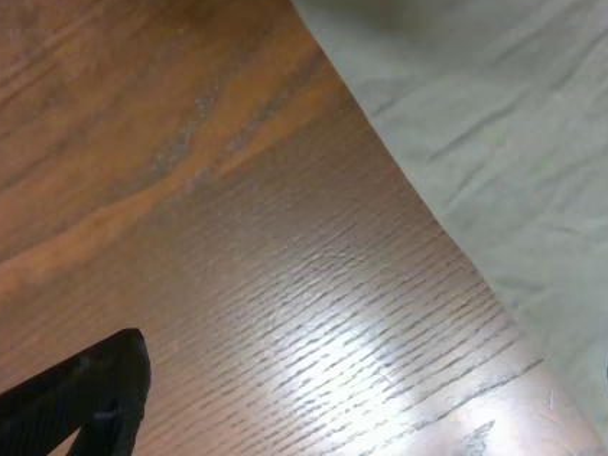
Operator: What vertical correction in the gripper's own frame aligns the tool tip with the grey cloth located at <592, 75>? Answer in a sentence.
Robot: For the arm to point straight at the grey cloth located at <592, 75>, its up/down shift in the tool frame is 3.6 cm up.
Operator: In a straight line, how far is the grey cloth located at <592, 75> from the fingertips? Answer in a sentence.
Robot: The grey cloth located at <592, 75> sits 15.6 cm from the gripper's fingertips.
